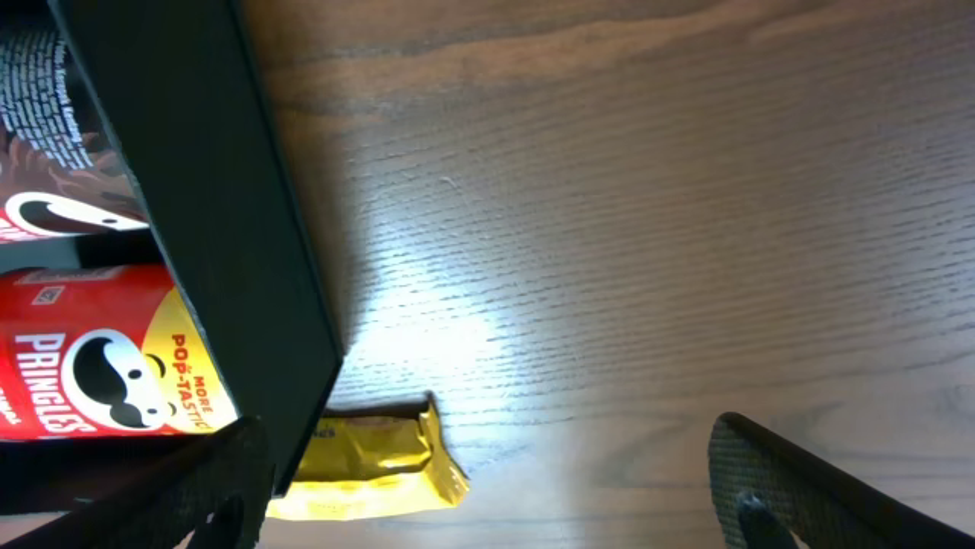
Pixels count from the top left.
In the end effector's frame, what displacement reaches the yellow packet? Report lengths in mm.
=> left by 52, then down by 116, then forward by 105
